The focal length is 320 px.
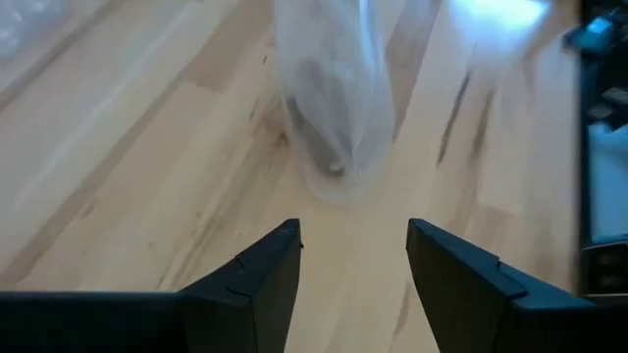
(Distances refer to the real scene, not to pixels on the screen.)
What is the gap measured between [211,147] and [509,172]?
286 mm

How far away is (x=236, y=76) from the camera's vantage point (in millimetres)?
320

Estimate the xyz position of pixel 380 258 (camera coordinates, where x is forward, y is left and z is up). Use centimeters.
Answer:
(25.8, -5.2, -6.4)

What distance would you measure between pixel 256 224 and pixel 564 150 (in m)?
0.324

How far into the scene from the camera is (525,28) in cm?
40.6

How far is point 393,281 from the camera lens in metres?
0.251

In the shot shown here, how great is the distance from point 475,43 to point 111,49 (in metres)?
0.408

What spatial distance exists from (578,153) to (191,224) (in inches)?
15.26

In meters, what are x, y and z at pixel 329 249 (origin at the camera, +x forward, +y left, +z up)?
(0.257, -0.010, -0.057)

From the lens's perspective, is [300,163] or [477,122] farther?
[477,122]

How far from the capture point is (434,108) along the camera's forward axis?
332 millimetres

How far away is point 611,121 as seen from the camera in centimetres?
35.6

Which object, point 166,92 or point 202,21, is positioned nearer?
point 166,92

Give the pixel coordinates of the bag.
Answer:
(332, 117)

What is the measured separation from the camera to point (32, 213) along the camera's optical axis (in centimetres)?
24.2

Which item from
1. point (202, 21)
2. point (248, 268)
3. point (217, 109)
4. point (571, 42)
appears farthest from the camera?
point (571, 42)

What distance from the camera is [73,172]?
0.850 ft

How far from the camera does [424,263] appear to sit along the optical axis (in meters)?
0.088
